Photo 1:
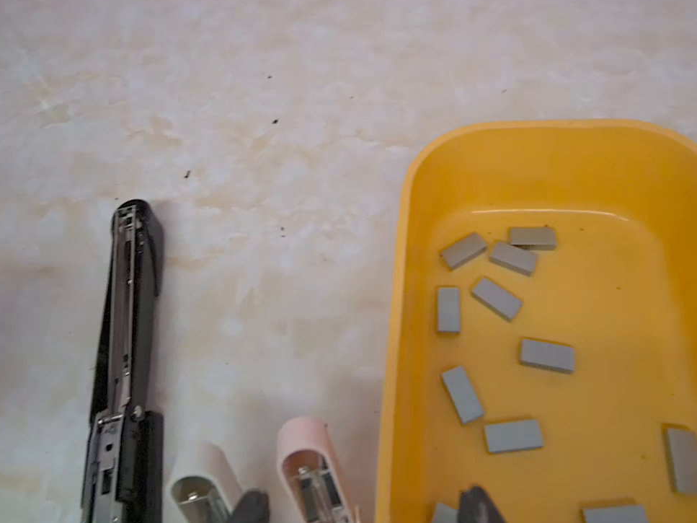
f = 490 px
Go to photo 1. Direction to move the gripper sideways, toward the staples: right.
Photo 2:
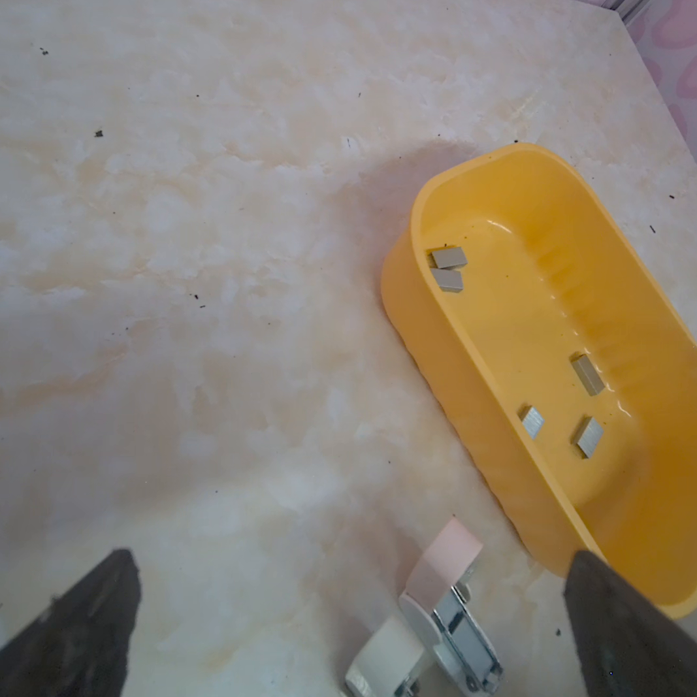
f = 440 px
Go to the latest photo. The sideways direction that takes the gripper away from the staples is left.
